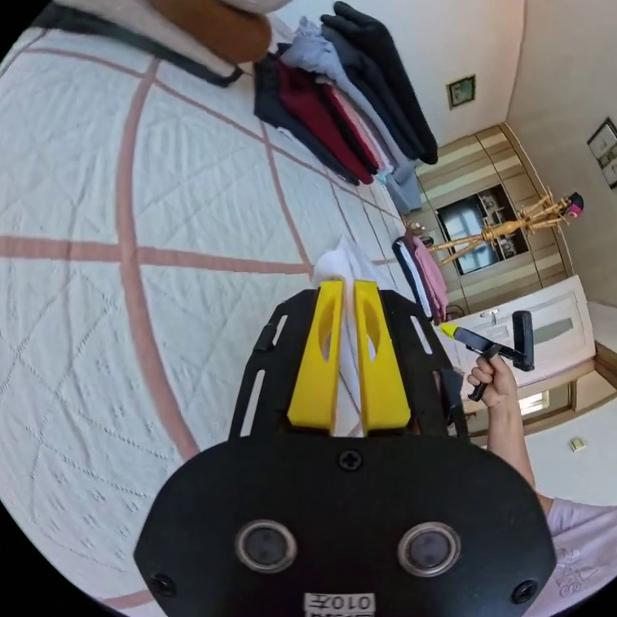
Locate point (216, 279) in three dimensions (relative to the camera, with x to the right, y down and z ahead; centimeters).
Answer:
(-6.7, -2.0, 15.9)

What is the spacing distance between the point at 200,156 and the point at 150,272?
0.126m

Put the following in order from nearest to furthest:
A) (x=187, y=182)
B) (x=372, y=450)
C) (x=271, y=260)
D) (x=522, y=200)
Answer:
(x=372, y=450), (x=187, y=182), (x=271, y=260), (x=522, y=200)

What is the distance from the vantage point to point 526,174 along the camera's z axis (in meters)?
2.071

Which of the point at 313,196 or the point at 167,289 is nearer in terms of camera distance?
the point at 167,289

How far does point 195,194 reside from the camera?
0.160 m

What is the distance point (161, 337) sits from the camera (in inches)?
4.63

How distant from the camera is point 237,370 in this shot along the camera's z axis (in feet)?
0.493

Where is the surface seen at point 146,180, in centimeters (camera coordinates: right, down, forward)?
(-12.0, -8.6, 12.6)

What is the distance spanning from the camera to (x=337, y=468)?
0.160 feet

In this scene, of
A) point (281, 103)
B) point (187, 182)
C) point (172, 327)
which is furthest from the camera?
point (281, 103)

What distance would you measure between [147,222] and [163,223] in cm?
1.2

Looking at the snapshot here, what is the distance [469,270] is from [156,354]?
395.1 centimetres

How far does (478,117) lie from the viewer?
198.7 cm

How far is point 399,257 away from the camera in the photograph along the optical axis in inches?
26.48

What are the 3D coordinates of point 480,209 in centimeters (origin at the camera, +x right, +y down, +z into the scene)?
(267.7, -151.9, 272.4)

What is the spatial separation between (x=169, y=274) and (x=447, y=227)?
3919 mm

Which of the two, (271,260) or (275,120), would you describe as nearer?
(271,260)

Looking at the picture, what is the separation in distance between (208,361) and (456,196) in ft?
13.150

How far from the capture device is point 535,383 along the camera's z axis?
1444 mm

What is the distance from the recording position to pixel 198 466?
5.1 cm

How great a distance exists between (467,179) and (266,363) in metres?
4.131

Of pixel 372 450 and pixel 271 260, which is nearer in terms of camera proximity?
pixel 372 450
